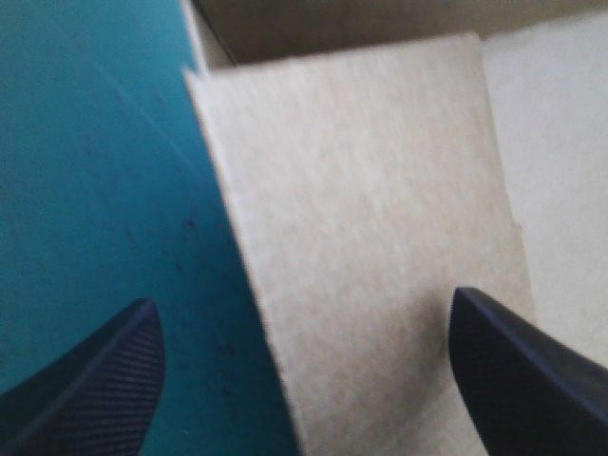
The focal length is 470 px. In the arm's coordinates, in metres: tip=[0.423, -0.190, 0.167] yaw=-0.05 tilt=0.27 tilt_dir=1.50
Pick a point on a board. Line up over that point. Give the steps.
Board: at (370, 238)
Where the gripper would land: (306, 327)
Offset right in the image ~ 0.016 m
Offset up in the image ~ 0.024 m
Image right, in the arm's axes = (cos(yaw), sin(yaw)) = (cos(-0.05), sin(-0.05)) = (0.999, -0.050)
Image up, in the arm's axes = (-sin(yaw), cos(yaw)) = (0.050, 0.999)
Move = offset right * image right + offset up * image up = 0.016 * (0.999, -0.050) + 0.024 * (0.050, 0.999) = (0.017, 0.023) m
Target = tip + move = (0.423, -0.190) + (0.017, 0.023) = (0.440, -0.167) m
Length of the move = sqrt(0.017**2 + 0.023**2) = 0.029 m
Lined up already (within 0.02 m)? 0.029 >= 0.02, so no
